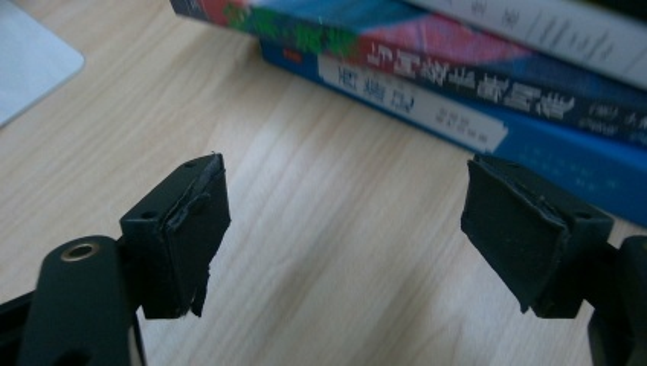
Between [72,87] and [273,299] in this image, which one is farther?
[72,87]

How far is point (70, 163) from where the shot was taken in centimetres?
15.6

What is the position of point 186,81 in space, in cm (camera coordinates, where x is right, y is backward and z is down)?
(-7.2, -17.5, -5.4)

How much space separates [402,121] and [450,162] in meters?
0.029

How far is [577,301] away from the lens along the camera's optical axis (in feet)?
0.229

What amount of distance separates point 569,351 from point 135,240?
0.135 metres

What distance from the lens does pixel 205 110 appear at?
0.165 meters

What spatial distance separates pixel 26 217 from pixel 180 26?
128 millimetres

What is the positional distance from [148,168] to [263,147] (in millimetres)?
54

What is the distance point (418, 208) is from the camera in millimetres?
135

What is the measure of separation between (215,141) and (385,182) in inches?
3.19

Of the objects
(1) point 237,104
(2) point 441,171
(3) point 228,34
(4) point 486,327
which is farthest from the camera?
(3) point 228,34

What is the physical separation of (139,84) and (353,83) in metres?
0.115

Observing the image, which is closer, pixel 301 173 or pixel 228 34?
pixel 301 173

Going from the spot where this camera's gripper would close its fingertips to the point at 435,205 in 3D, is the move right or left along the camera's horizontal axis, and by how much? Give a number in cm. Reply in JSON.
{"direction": "right", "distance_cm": 3.6}

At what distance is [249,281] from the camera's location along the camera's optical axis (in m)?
0.127

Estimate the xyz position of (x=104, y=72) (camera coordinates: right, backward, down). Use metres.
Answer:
(-0.121, -0.182, -0.062)

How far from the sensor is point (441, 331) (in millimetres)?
115

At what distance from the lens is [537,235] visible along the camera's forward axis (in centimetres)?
7.2

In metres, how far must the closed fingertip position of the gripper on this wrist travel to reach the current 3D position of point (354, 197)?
0.028

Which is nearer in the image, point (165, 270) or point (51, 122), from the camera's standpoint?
point (165, 270)

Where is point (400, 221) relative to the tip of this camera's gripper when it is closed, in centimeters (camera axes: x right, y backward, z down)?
(2.1, -2.2, 1.4)

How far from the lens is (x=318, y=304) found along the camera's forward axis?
12.2cm

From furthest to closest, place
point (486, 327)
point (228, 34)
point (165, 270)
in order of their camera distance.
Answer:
point (228, 34) → point (486, 327) → point (165, 270)

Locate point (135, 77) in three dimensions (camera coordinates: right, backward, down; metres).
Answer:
(-0.103, -0.179, -0.058)

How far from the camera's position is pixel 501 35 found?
0.359ft

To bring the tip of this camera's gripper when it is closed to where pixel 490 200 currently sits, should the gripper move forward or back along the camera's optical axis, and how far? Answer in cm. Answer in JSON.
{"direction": "back", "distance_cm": 2.4}
